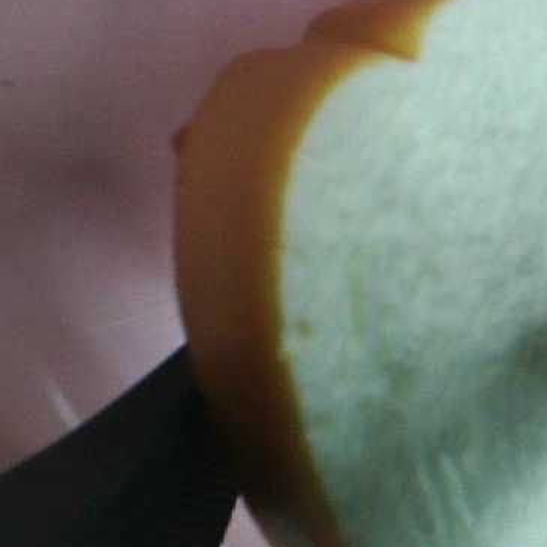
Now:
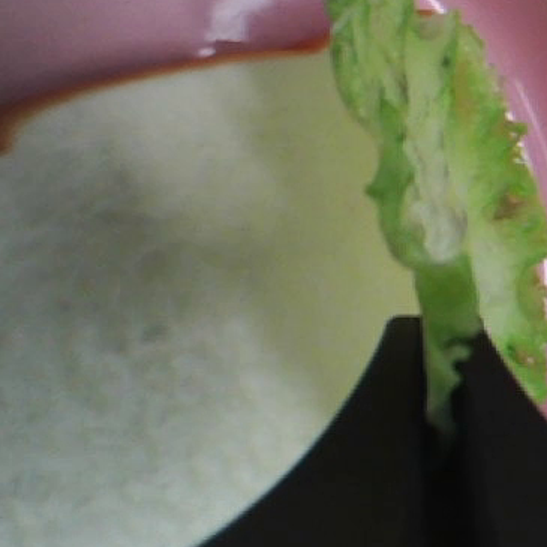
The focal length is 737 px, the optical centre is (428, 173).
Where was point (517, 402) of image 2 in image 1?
on the gripper
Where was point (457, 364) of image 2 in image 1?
on the gripper
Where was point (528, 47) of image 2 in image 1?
out of view
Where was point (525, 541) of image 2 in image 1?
on the gripper
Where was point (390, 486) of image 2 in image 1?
on the gripper
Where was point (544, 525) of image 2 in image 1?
on the gripper
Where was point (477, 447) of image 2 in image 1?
on the gripper
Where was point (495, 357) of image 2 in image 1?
on the gripper
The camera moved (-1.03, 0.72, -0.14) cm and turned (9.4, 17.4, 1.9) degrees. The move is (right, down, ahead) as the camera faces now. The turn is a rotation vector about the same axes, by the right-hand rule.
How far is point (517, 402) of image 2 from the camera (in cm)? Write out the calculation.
Match in image 1: it moves with the camera, so can't triangulate
Depth ~ 8.9 cm
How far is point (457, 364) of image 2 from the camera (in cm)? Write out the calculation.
Match in image 1: it moves with the camera, so can't triangulate
Depth ~ 9.8 cm
